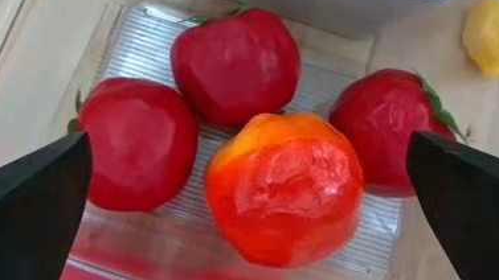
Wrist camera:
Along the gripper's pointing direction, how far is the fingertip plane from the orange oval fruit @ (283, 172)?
6.3cm.

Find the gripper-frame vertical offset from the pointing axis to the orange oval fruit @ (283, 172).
4.5cm down.

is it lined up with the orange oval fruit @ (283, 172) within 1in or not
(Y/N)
N.

